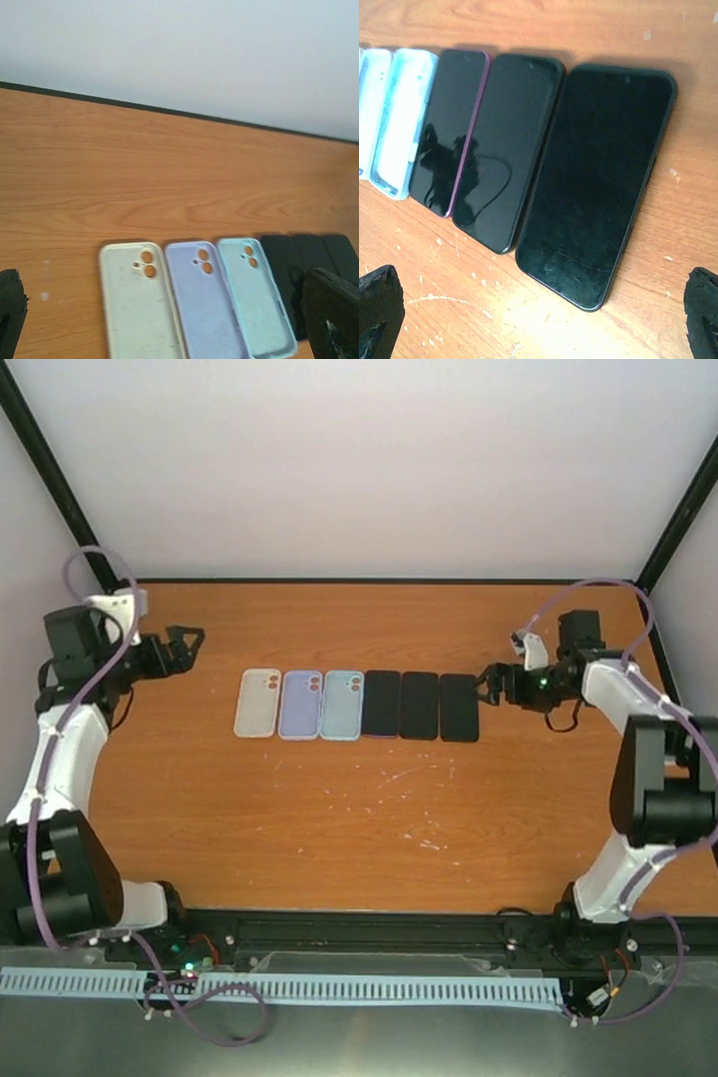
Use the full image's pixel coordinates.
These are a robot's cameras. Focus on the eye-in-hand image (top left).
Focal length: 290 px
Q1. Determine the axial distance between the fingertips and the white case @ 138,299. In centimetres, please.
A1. 16.3 centimetres.

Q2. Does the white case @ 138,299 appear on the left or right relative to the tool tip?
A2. Left.

